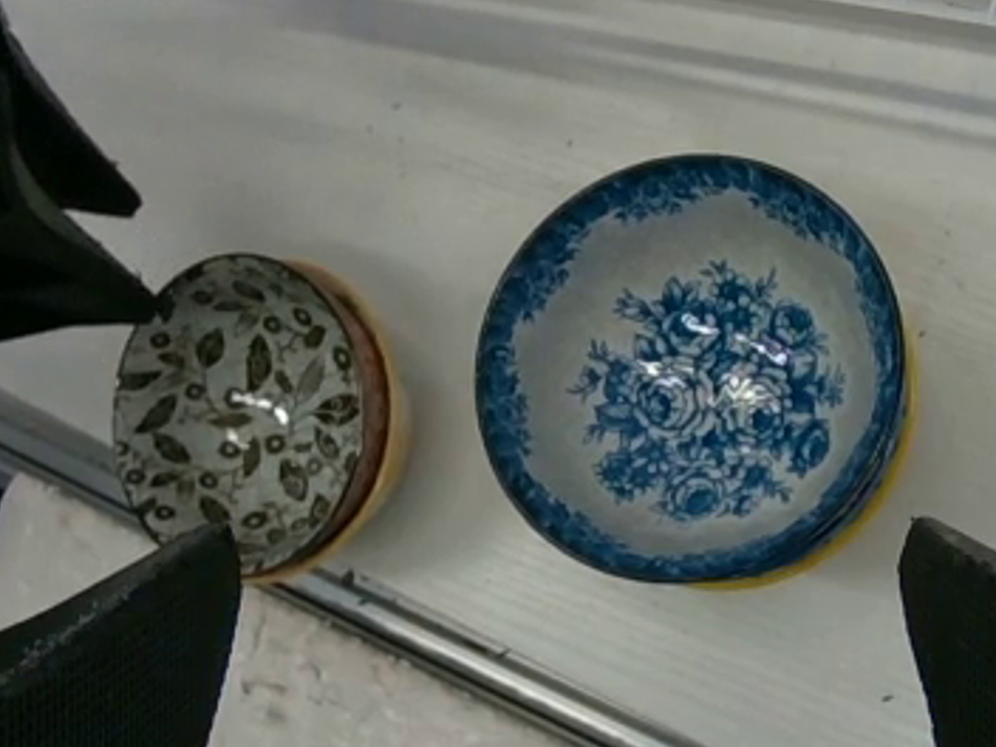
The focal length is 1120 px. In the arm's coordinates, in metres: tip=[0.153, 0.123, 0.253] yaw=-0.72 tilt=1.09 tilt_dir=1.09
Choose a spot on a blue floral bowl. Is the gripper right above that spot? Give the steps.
Blue floral bowl: pixel (691, 372)
Spot straight below the gripper: (809, 535)
Gap right in the picture ≈ -0.043 m
Gap up in the picture ≈ 0.050 m
Picture right, in the arm's axes = (cos(yaw), sin(yaw)) = (cos(-0.72), sin(-0.72)) = (0.752, -0.659)
Picture up, in the arm's axes = (-sin(yaw), cos(yaw)) = (0.659, 0.752)
Move = gap right × picture right + gap up × picture up = -0.043 × (0.752, -0.659) + 0.050 × (0.659, 0.752) = (0.001, 0.066) m
New position = tip + move = (0.153, 0.123) + (0.001, 0.066) = (0.154, 0.189) m
Distance to move = √(0.001² + 0.066²) = 0.066 m
Lined up (within 0.02 m)? 0.066 ≥ 0.02, so no
